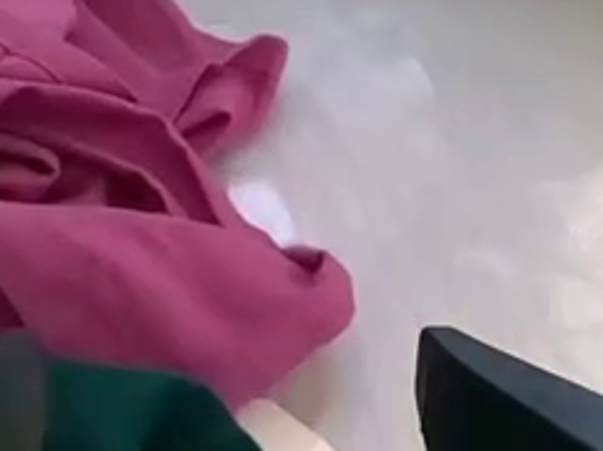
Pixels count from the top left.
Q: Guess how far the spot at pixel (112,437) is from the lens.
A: 16.4 centimetres
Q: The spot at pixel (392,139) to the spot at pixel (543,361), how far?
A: 9.2 centimetres
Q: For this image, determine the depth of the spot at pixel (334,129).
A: 28.5 centimetres
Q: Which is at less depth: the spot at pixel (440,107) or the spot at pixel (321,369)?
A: the spot at pixel (321,369)
